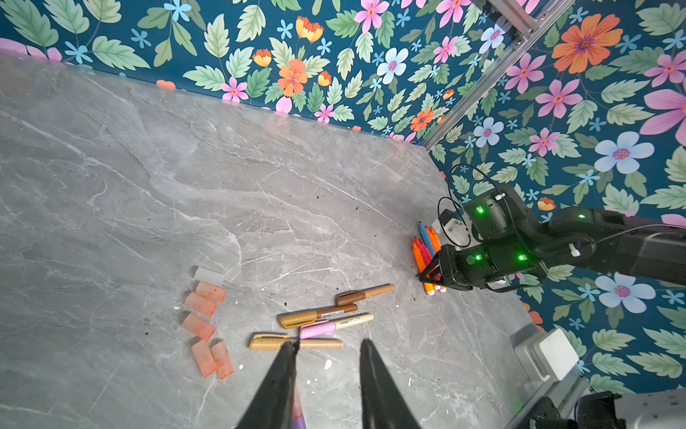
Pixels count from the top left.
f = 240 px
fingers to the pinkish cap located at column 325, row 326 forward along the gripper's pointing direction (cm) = 19.0
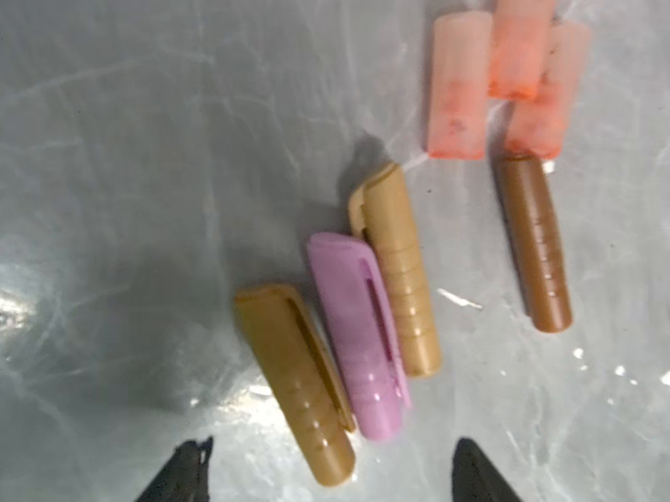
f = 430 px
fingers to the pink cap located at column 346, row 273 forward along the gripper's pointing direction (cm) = 3.5
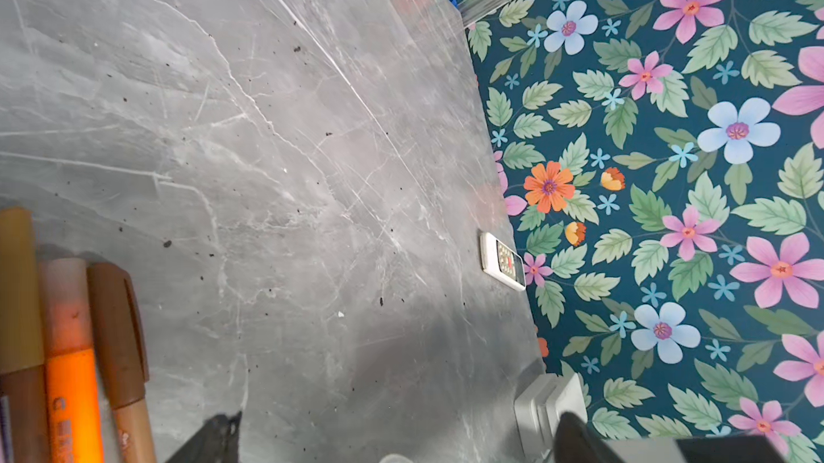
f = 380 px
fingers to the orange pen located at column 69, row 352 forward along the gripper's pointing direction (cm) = 5.3
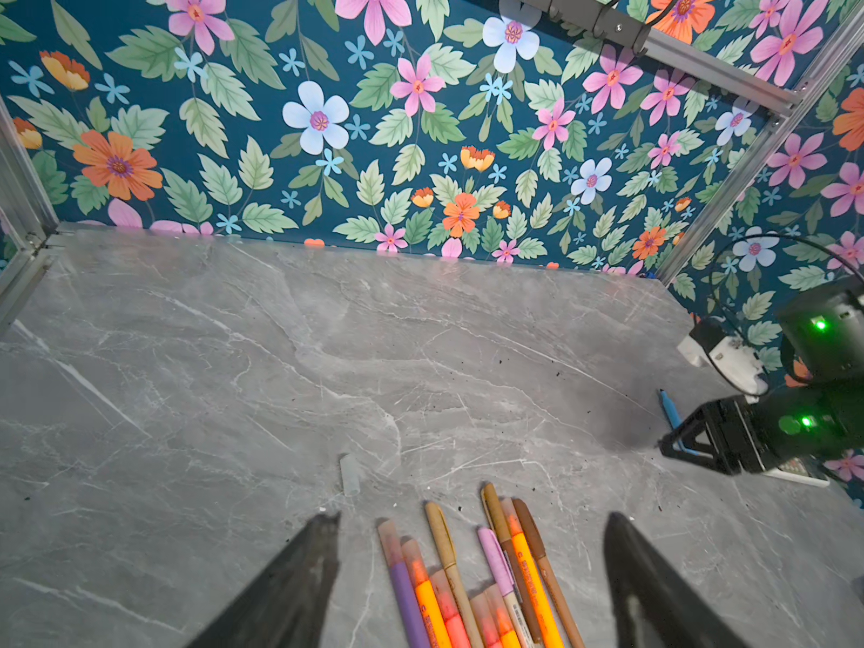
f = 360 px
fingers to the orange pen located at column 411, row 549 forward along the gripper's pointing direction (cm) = 15.9
